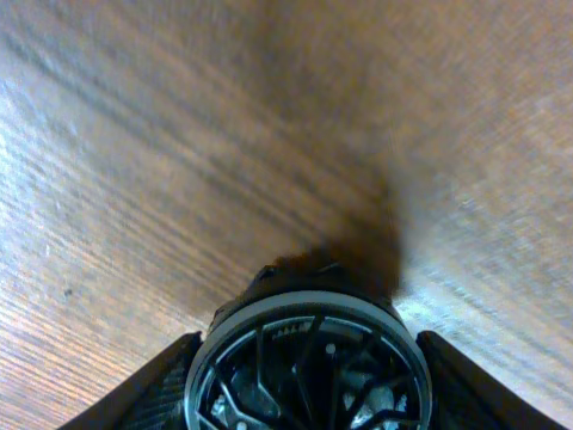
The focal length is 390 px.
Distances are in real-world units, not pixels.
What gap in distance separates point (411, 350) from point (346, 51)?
0.07 m

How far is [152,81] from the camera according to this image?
86 mm

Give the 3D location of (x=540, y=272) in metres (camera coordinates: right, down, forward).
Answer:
(0.069, 0.016, 0.100)

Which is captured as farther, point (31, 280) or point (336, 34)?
point (31, 280)

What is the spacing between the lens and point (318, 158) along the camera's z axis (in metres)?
0.09

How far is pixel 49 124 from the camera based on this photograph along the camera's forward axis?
8.9 centimetres

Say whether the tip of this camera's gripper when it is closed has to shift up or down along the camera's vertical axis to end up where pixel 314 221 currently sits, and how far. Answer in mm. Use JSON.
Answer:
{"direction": "up", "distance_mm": 32}

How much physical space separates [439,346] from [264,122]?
62mm

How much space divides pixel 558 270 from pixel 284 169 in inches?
3.11

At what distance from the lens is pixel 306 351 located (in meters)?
0.08

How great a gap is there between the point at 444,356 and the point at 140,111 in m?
0.08

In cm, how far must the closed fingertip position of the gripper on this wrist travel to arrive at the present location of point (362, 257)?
2.7

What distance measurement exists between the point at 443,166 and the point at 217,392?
2.79 inches

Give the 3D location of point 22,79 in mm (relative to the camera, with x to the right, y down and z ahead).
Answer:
(-56, -29, 86)

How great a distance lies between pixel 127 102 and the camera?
8.7cm

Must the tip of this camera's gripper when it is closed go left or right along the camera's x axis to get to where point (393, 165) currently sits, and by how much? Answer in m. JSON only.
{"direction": "right", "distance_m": 0.020}

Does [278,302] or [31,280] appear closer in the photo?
[278,302]

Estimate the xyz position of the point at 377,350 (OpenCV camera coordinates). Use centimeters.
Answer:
(1.9, 2.8, 7.9)

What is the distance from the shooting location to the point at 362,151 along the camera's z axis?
0.293 ft

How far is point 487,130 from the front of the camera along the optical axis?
87 mm

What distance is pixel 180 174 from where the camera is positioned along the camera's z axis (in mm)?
93

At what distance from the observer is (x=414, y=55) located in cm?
8.2

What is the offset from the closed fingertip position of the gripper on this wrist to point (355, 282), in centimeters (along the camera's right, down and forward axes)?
(1.3, -1.6, 0.7)

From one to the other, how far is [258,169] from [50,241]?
2.17 inches
